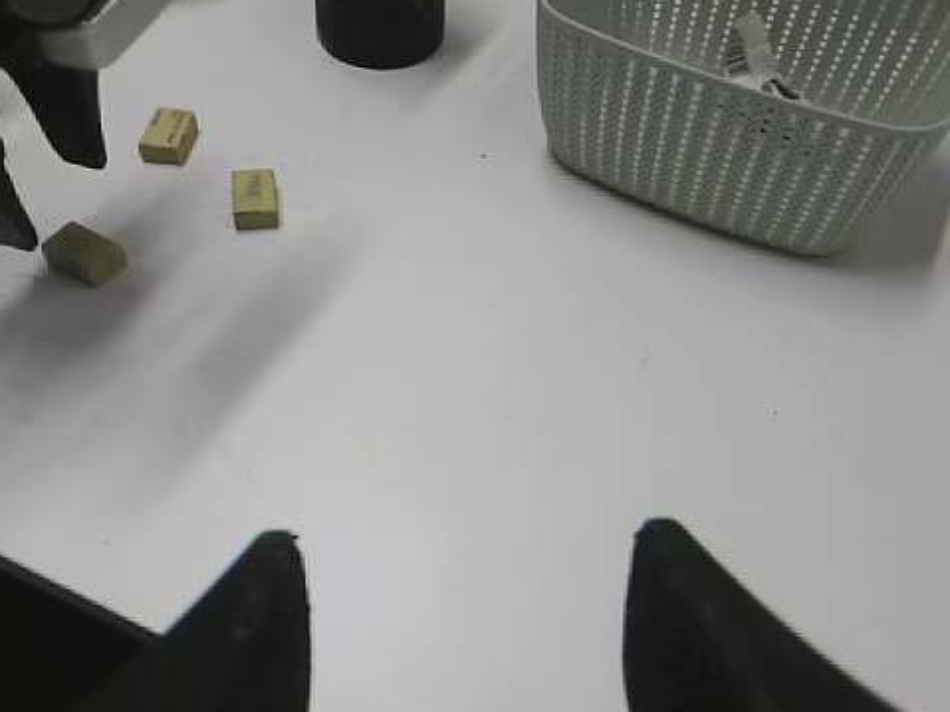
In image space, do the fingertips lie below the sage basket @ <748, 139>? yes
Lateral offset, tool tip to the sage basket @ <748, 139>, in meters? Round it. right by 0.13
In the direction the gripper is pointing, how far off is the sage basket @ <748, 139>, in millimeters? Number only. 348
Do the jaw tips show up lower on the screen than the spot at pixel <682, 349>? yes
